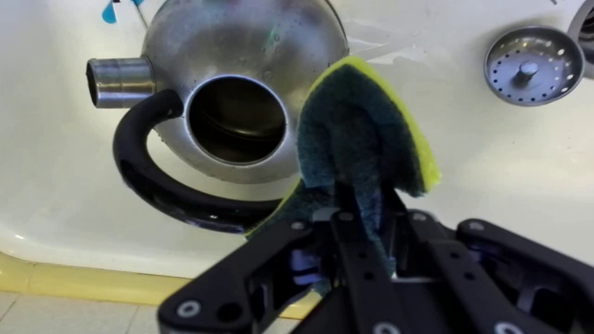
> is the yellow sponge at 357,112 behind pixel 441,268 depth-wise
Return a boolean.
True
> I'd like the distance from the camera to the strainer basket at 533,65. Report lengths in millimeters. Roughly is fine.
Approx. 317 mm.
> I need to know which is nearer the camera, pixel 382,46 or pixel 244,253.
Pixel 244,253.
